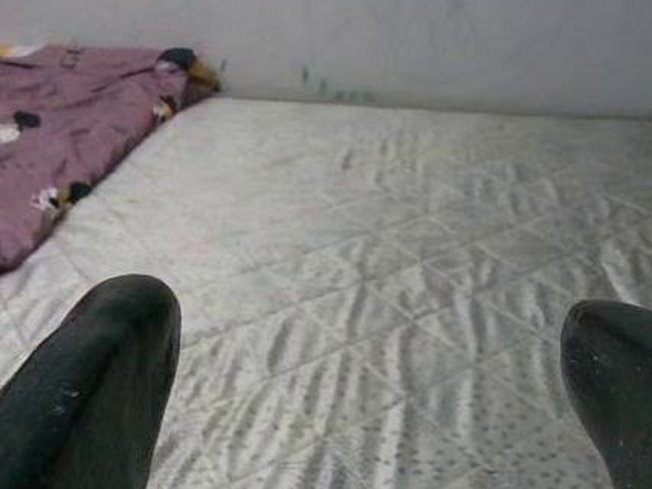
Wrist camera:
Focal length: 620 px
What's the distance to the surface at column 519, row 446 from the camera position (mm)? 541 mm
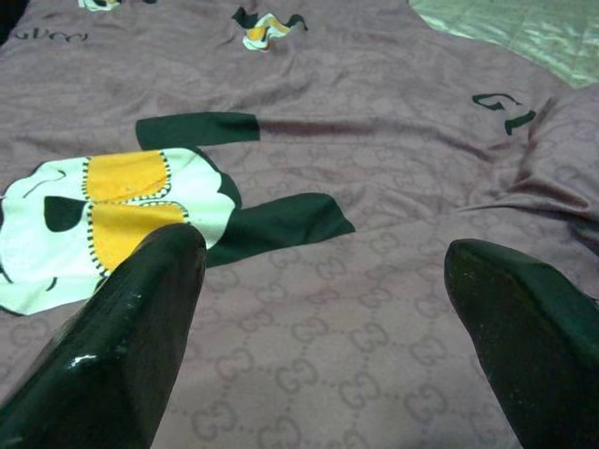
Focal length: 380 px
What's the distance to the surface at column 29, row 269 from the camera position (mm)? 228 mm
